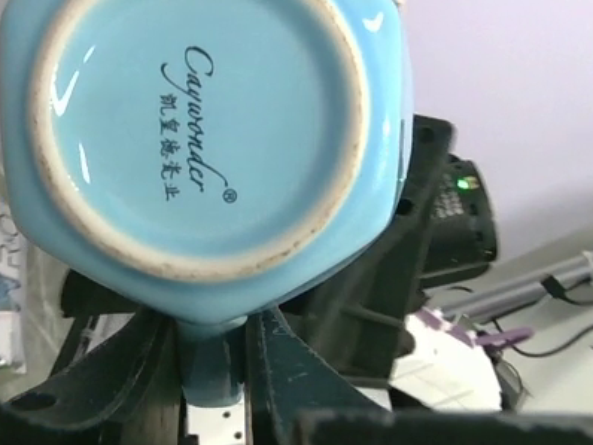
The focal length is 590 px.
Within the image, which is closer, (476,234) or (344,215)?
(344,215)

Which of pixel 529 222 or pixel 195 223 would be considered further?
pixel 529 222

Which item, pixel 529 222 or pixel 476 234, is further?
pixel 529 222

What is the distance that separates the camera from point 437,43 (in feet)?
2.123

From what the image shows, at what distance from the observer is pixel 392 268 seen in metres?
0.215

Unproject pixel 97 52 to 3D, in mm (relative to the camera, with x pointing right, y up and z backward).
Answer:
(-27, 23, -77)

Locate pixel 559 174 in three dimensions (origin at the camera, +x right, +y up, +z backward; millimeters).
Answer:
(333, 61, -774)

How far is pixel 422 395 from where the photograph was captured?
44.6cm

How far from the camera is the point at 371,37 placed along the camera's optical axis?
0.076 m

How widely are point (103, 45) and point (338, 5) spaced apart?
0.104 ft

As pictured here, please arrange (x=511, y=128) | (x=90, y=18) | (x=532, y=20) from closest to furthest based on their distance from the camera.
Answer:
(x=90, y=18) < (x=532, y=20) < (x=511, y=128)

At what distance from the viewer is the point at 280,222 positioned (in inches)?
3.11

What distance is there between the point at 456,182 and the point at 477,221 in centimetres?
2.2

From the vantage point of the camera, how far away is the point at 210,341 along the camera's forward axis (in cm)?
10.4

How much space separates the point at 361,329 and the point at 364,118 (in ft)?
0.484

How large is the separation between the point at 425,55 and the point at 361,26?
614mm

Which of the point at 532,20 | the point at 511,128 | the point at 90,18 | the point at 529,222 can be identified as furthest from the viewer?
the point at 529,222

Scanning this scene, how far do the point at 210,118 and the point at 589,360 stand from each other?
1.118 m

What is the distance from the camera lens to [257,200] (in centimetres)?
7.9

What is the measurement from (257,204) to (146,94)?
2.1cm

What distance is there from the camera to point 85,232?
3.09 inches

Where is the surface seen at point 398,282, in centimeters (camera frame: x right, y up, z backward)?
(3.6, -2.2, -21.5)

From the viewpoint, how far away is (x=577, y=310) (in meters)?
0.810
